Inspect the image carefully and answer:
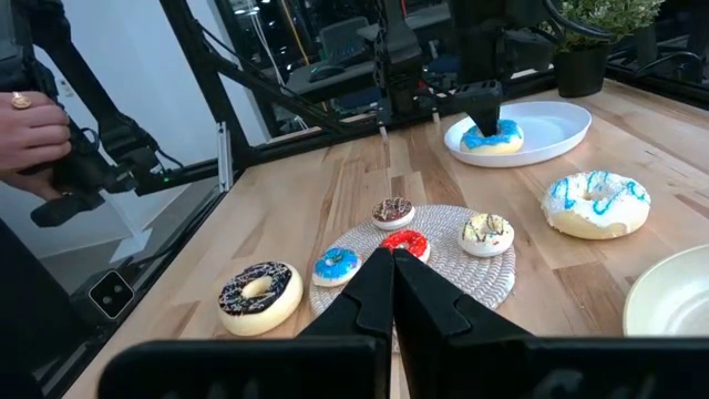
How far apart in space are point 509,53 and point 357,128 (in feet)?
1.200

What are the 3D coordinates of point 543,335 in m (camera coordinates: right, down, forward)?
(0.121, 0.089, 0.238)

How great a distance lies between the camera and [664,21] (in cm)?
55.1

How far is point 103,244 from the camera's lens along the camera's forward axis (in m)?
2.818

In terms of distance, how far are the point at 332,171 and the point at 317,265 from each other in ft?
0.981

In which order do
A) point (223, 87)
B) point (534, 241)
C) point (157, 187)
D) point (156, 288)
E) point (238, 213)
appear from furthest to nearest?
point (157, 187)
point (223, 87)
point (238, 213)
point (156, 288)
point (534, 241)

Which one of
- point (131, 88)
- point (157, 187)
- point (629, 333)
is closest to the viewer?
point (629, 333)

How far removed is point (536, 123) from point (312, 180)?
36.3cm

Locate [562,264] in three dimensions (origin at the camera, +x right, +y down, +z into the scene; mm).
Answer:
(162, 51, 288)

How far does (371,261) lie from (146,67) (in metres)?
3.338

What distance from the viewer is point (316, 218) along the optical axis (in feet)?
1.611

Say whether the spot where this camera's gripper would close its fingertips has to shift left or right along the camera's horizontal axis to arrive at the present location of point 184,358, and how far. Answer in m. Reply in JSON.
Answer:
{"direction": "left", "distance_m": 0.028}

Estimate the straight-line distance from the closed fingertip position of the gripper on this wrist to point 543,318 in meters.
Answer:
0.194

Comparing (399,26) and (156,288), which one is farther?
(399,26)

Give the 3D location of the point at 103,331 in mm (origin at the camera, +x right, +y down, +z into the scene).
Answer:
(-287, 146, 397)

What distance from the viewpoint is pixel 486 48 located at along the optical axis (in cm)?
41.8

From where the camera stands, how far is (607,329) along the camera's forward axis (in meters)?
0.232

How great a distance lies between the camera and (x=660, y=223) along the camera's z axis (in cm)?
29.8

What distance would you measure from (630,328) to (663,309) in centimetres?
3.5

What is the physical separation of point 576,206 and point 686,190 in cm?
12.1

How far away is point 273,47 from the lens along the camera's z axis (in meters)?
3.398

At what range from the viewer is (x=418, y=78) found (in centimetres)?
67.6

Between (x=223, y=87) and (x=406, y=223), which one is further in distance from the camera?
(x=223, y=87)

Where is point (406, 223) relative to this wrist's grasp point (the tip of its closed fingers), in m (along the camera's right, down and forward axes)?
(0.038, 0.006, 0.283)

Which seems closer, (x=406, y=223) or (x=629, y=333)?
(x=629, y=333)

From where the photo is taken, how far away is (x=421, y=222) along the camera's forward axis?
15.53 inches

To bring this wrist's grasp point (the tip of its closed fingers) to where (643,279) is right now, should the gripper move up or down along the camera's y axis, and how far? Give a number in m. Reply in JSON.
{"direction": "down", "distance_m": 0.031}
